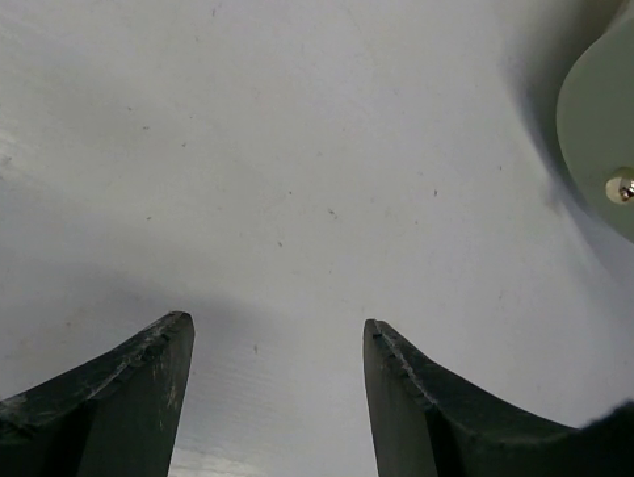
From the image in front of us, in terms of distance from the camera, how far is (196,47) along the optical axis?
8.31 inches

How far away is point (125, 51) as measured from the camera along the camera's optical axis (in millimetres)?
194

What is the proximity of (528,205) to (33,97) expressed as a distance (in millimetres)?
310

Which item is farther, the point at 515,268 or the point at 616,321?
the point at 616,321

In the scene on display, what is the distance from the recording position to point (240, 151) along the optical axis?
0.743 ft

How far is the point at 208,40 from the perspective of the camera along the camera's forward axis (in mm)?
214

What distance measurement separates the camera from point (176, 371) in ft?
0.43

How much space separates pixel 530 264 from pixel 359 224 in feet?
0.56

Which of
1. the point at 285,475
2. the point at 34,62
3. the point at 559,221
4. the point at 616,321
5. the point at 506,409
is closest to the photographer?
the point at 506,409

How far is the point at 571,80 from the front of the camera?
0.31m

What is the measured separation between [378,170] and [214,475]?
0.17 metres

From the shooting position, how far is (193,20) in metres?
0.21

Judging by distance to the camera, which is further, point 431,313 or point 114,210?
point 431,313

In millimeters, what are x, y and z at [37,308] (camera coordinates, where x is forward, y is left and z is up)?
(181, 102, -25)

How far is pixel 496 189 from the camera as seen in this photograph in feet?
1.12

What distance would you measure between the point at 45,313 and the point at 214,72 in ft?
0.38

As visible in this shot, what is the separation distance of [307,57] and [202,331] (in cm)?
13.5

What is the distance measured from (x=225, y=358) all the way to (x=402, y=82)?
6.71 inches

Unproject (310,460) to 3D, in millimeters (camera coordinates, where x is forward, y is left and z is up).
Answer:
(265, 3, -117)

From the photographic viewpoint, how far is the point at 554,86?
37.1 centimetres

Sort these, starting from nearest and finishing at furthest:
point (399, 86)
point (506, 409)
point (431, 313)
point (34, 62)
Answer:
1. point (506, 409)
2. point (34, 62)
3. point (399, 86)
4. point (431, 313)

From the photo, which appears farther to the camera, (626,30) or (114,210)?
(626,30)

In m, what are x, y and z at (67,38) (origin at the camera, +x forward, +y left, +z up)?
(0.182, 0.088, 0.071)
